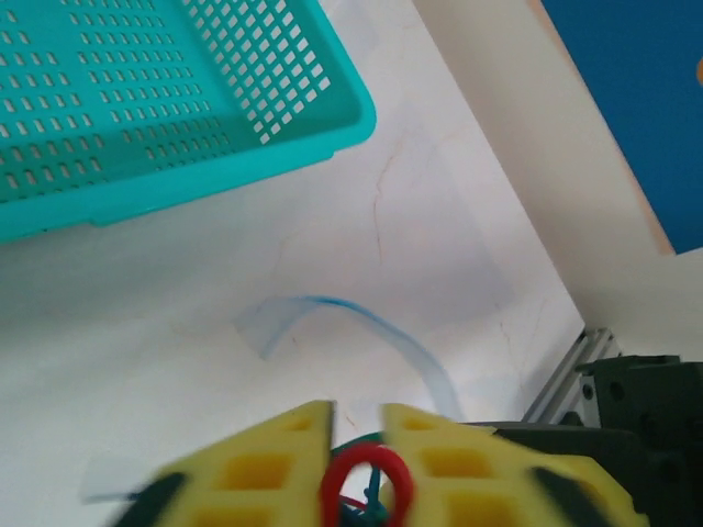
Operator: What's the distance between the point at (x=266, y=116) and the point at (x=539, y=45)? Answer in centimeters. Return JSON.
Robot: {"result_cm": 47}
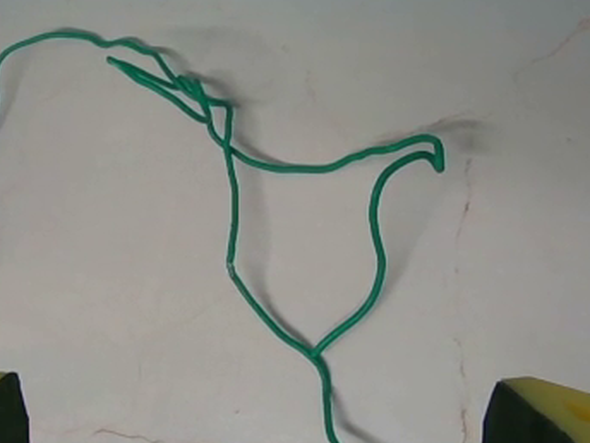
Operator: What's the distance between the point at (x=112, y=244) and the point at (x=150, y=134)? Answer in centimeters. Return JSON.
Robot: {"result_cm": 6}
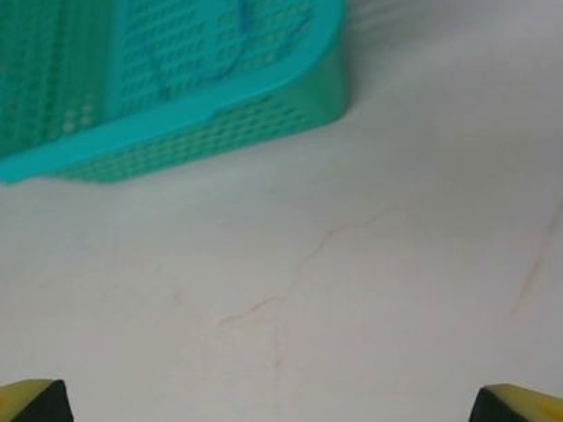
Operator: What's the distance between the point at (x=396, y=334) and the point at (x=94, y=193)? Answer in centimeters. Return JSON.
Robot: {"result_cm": 25}
